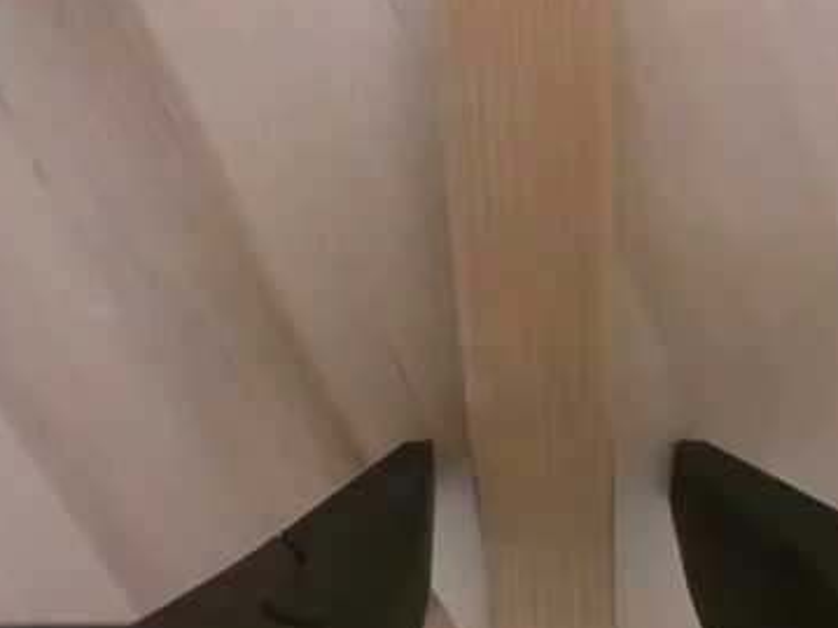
The wooden spatula at <535, 360> lies roughly 2.2 centimetres from the fingertips.
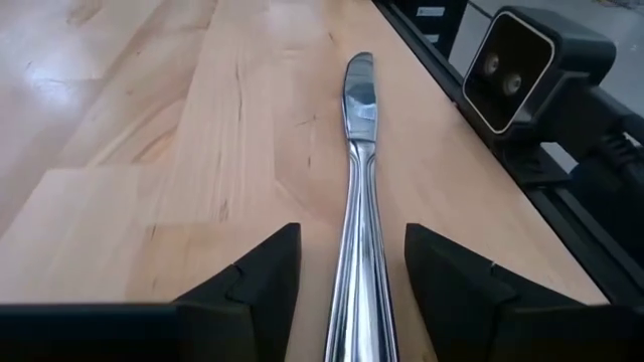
The silver knife at <358, 172> lies roughly 2.7 centimetres from the fingertips.
